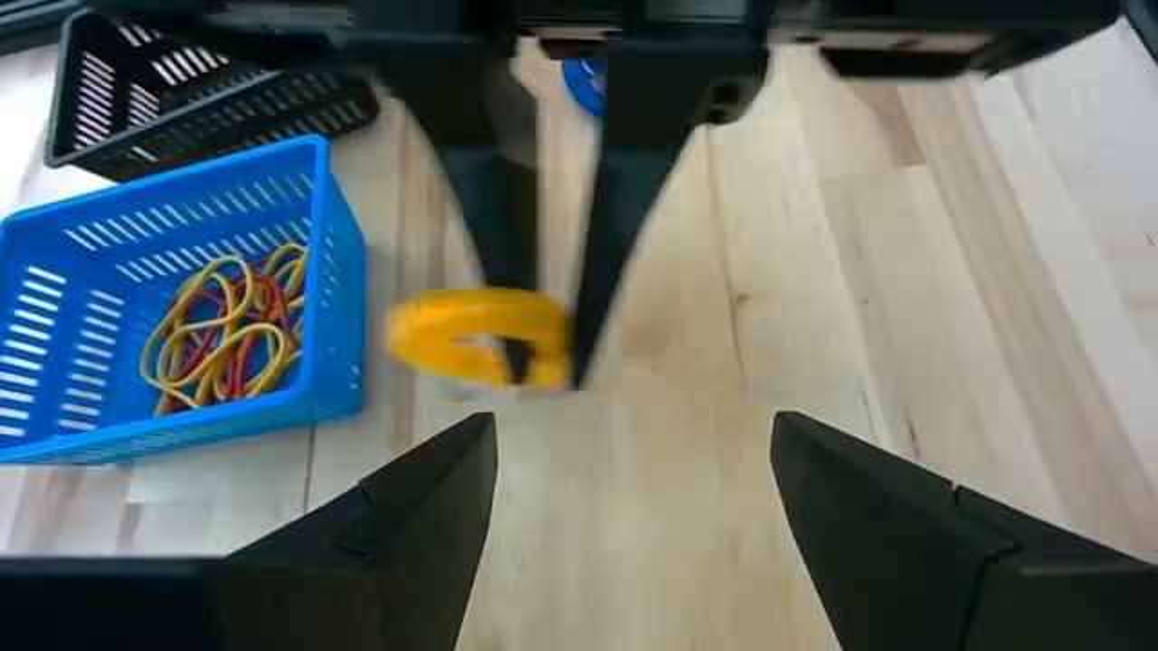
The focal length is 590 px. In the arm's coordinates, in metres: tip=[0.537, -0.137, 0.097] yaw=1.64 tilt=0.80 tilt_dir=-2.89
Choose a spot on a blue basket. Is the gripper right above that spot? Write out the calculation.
Blue basket: at (102, 250)
Spot straight below the gripper: (671, 512)
Offset right in the picture ~ -0.250 m
Offset up in the picture ~ 0.118 m
Picture right, in the arm's axes = (cos(yaw), sin(yaw)) = (cos(1.64), sin(1.64)) = (-0.069, 0.998)
Picture up, in the arm's axes = (-sin(yaw), cos(yaw)) = (-0.998, -0.069)
Move = offset right * picture right + offset up * picture up = -0.250 * (-0.069, 0.998) + 0.118 * (-0.998, -0.069) = (-0.101, -0.258) m
Target = tip + move = (0.537, -0.137) + (-0.101, -0.258) = (0.436, -0.395) m
Distance to move = sqrt((-0.101)**2 + (-0.258)**2) = 0.277 m
Lined up (within 0.02 m)? 0.277 >= 0.02, so no
